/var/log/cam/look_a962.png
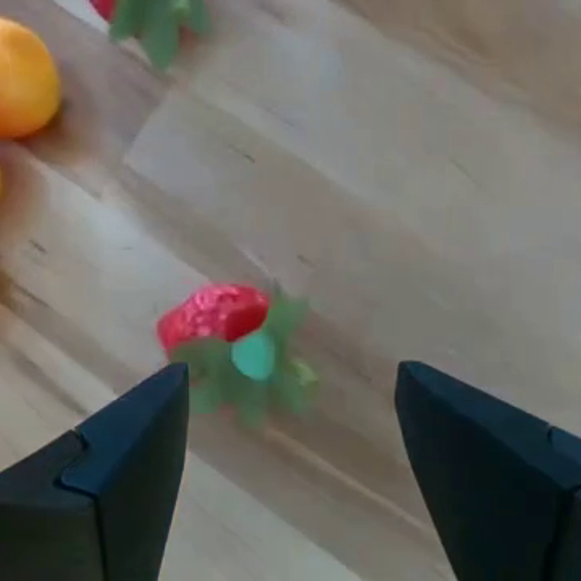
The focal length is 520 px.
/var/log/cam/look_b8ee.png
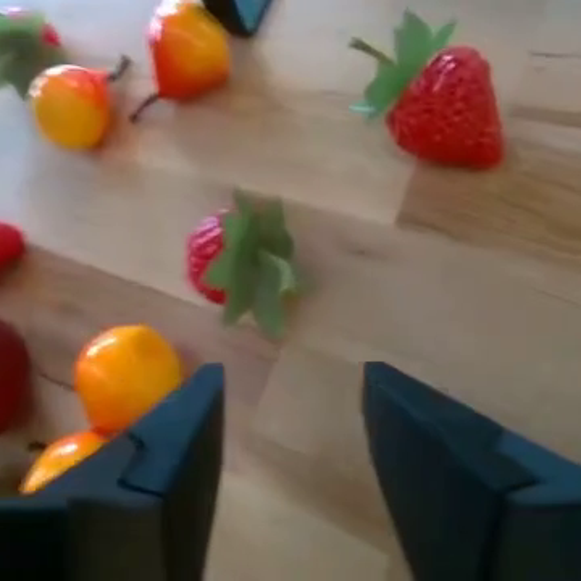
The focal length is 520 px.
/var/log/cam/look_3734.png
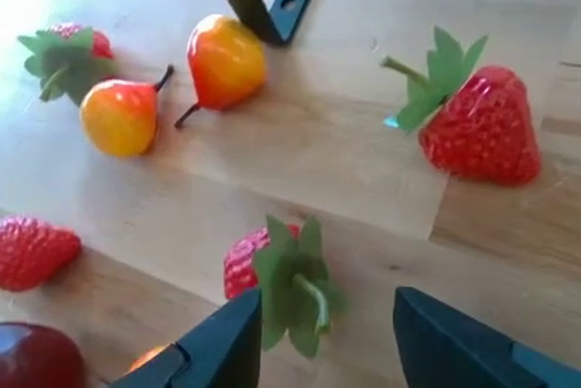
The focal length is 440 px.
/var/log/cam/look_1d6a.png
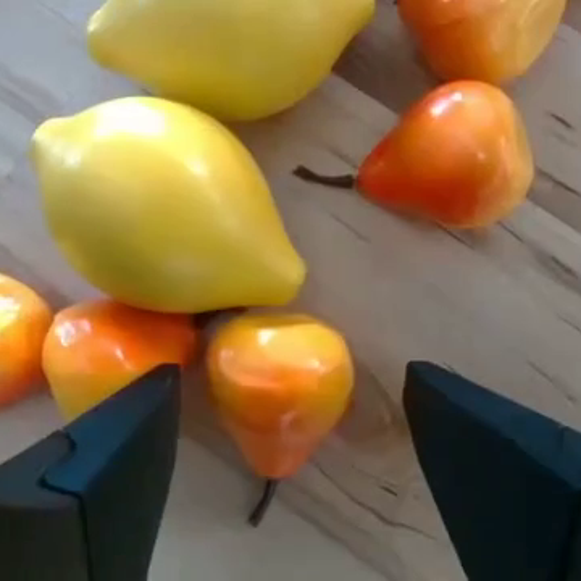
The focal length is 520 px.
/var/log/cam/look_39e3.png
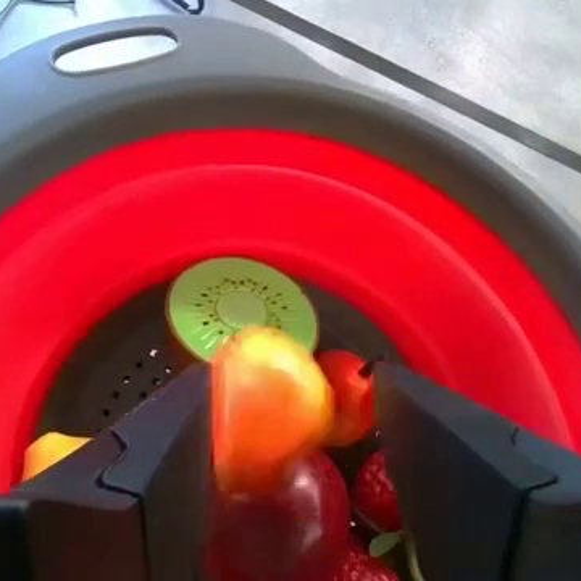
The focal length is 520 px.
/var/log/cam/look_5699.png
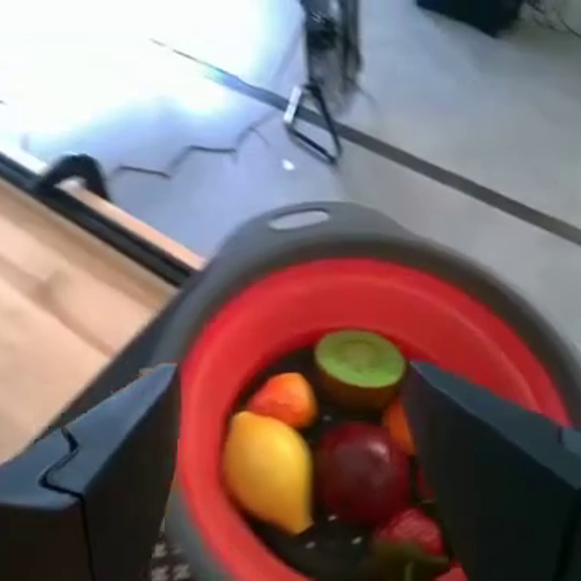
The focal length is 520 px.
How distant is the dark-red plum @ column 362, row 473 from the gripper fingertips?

Something like 155 mm.

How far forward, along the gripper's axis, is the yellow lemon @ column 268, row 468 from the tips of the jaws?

That'd be 108 mm.

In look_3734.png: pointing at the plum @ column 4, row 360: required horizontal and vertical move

Just 103 mm left and 32 mm down.

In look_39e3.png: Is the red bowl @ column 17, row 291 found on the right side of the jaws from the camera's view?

No

